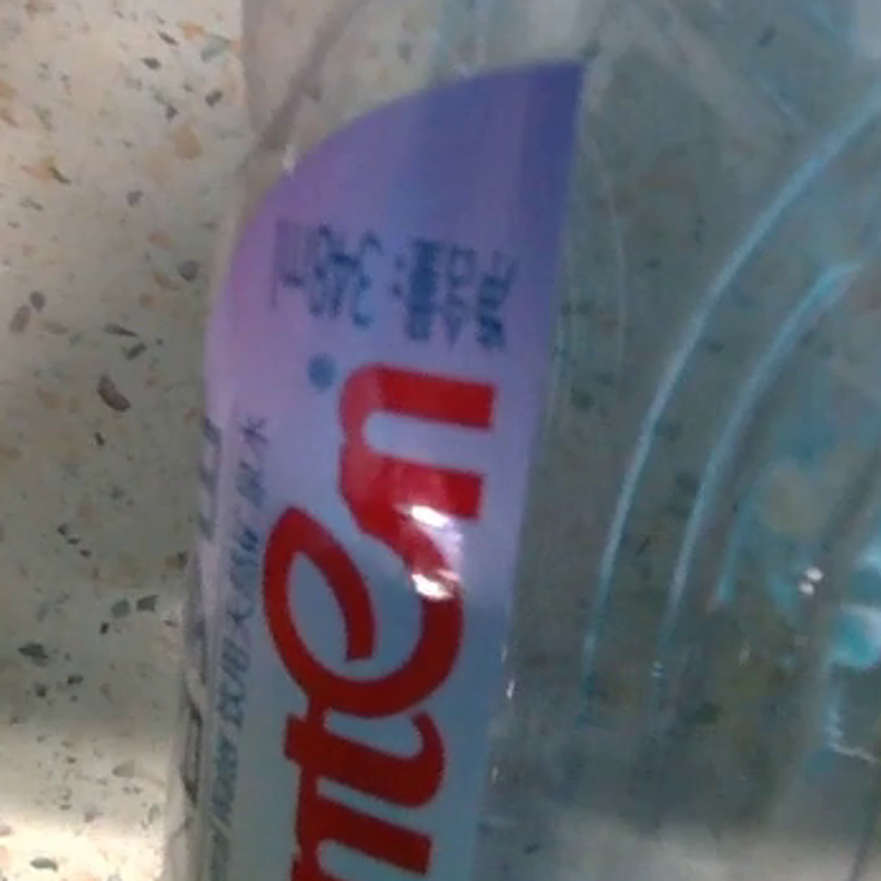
- Looking at this photo, what's the depth of the bottle seen at [722, 79] (centimetres)? Just the number.
= 8.9
- How far across, left or right, is the bottle seen at [722, 79] from the jaws (centimetres)? Just the number. Positive means right.
= 2.8
- Vertical offset of the bottle seen at [722, 79] w.r.t. gripper axis, gripper frame. Use centimetres. Just the number. Positive means down.
= -5.4
